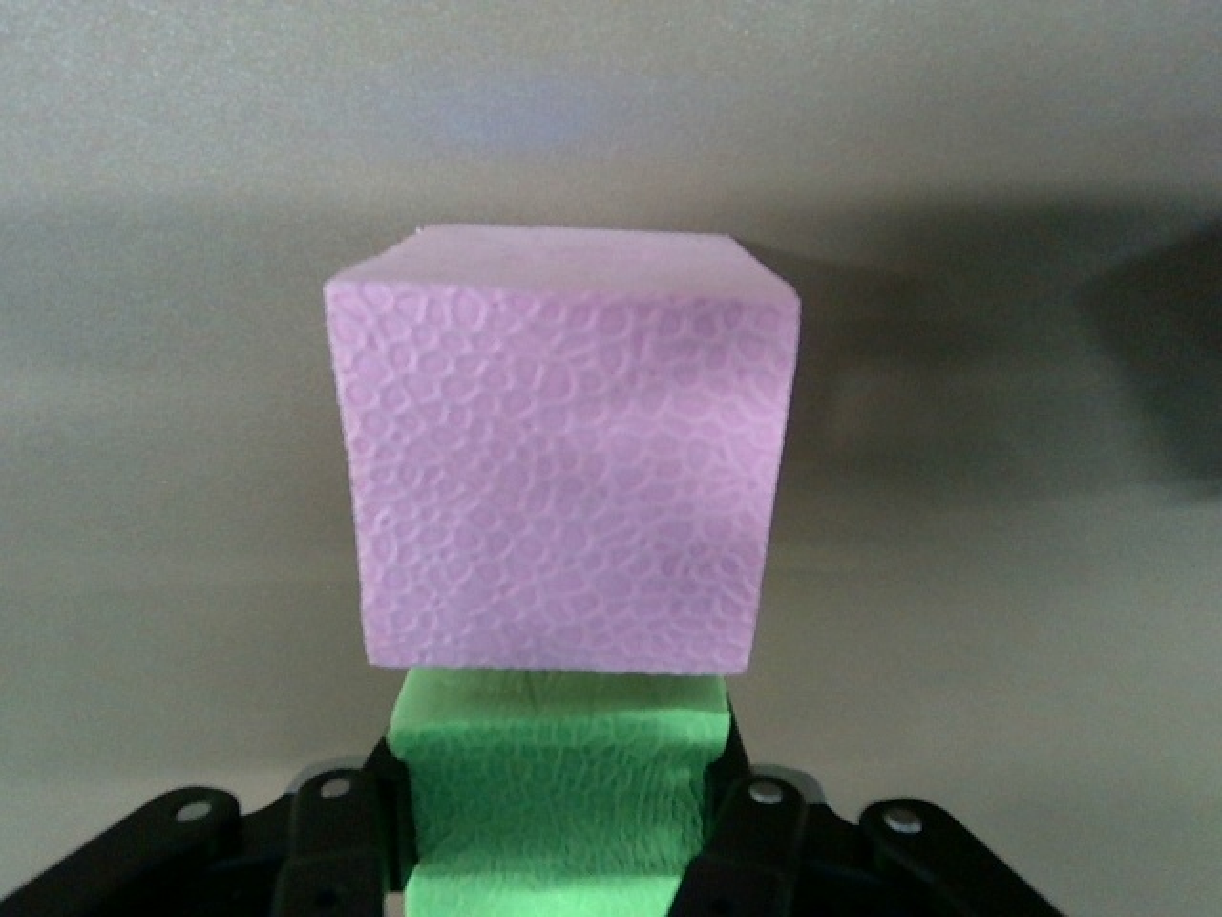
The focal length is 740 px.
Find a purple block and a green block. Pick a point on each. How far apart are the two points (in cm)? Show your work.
Purple block: pixel (566, 396), depth ≈ 9.2 cm
Green block: pixel (558, 782), depth ≈ 12.7 cm
Gap in the image plane ≈ 6.3 cm
Depth gap = 12.7 - 9.2 = 3.5 cm
Total distance = √(gap in the image plane² + depth gap²) = √(6.3² + 3.5²) = 7.2 cm
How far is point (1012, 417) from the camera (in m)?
0.163
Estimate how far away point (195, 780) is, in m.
0.205
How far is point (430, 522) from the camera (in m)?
0.099
